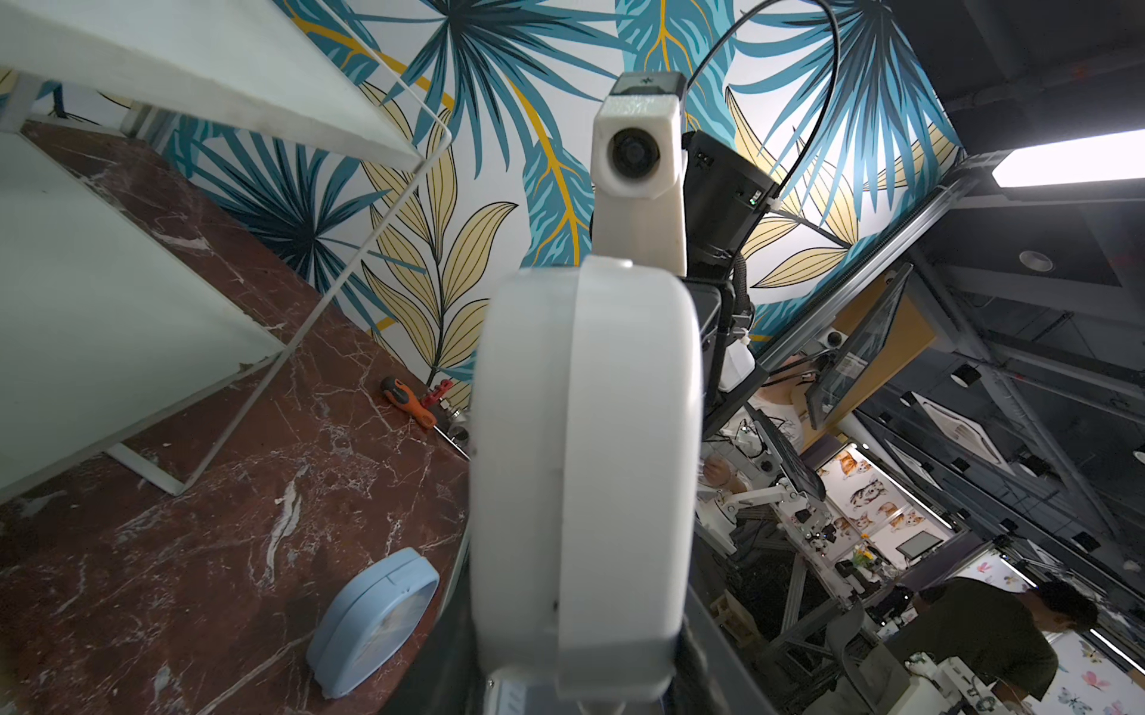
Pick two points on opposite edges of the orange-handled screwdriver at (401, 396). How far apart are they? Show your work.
True size ~ 10.3 cm
Endpoints: (383, 380), (435, 425)
Apparent size = sqrt((435 - 383)**2 + (425 - 380)**2) = 69 px
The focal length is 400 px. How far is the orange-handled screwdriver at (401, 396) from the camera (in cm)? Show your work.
Distance = focal length * true size / apparent size = 400 * 10.3 / 69 = 59.7 cm
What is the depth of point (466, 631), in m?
0.07
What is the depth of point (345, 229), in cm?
70.5
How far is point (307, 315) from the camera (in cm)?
62.5
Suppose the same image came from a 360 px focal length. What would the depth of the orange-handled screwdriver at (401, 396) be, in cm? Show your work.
Distance = focal length * true size / apparent size = 360 * 10.3 / 69 = 53.7 cm
